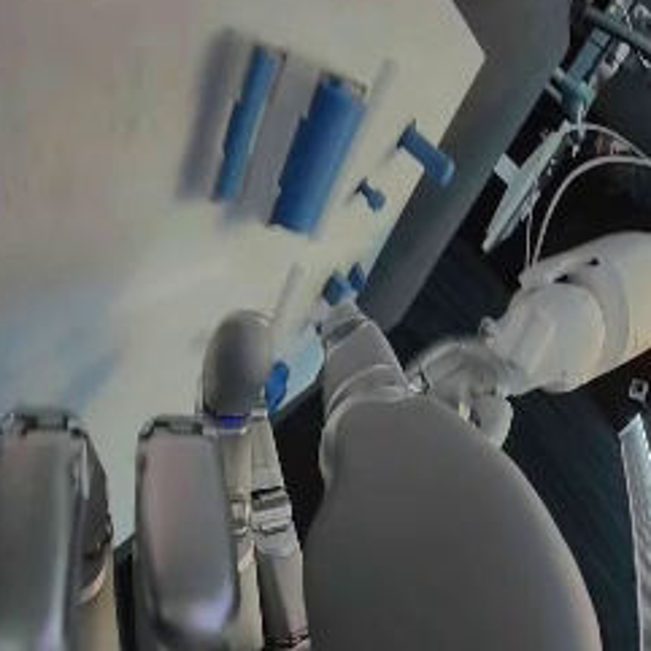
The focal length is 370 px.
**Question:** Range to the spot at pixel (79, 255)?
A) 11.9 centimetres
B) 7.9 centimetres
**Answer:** A

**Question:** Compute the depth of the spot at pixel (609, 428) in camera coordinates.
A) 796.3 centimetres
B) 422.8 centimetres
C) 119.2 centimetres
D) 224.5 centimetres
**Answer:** D

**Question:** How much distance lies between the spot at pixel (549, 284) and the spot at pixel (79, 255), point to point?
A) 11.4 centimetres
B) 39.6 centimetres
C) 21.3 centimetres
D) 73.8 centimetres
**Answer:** B

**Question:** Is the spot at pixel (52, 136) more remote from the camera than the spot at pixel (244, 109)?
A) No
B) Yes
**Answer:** A

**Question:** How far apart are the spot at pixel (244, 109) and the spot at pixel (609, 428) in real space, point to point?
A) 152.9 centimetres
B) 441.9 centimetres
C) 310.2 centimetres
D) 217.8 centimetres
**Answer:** C

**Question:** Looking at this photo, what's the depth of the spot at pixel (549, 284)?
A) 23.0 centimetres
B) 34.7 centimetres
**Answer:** B

